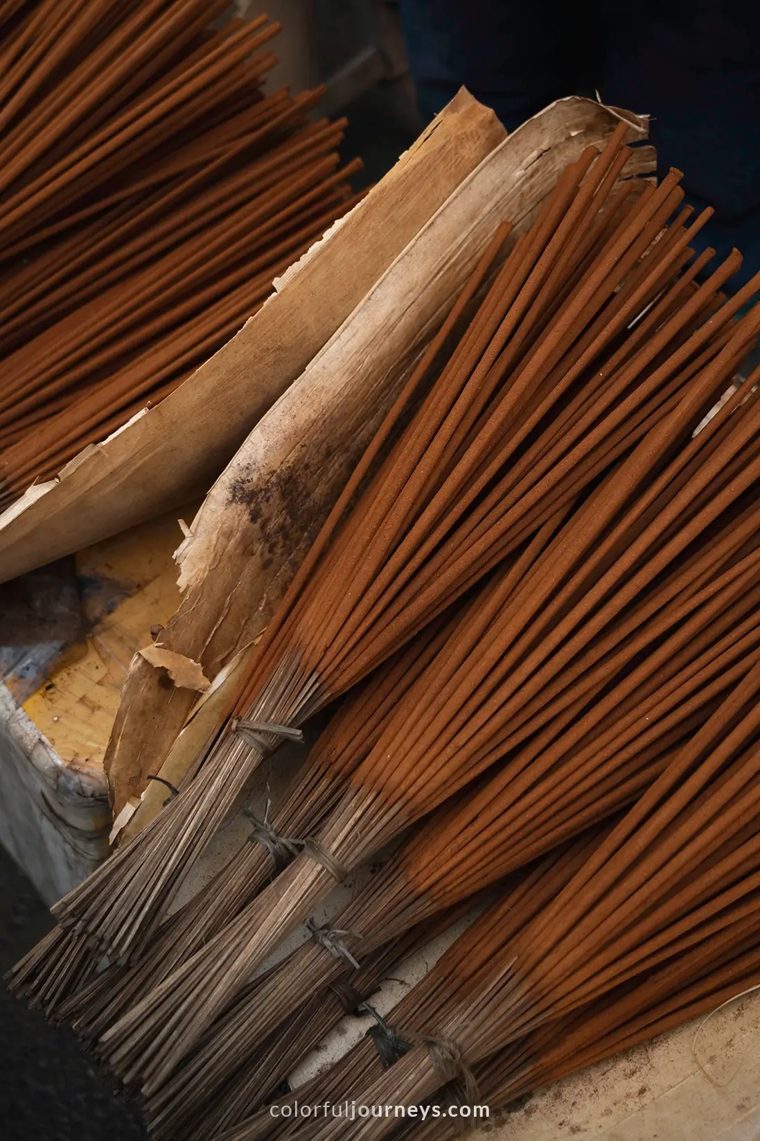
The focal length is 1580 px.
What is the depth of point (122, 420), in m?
0.672
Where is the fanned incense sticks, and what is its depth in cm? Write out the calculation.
Pixel: (456, 485)
Endpoints: (91, 930), (679, 194)
Size in pixels = sqrt((679 - 91)**2 + (930 - 194)**2) = 942 px
Actual size ~ 36.0 cm
Depth = focal length * actual size / size in pixels = 1580 * 36.0 / 942 = 60.4 cm
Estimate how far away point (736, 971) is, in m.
0.570
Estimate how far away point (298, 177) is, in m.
0.732
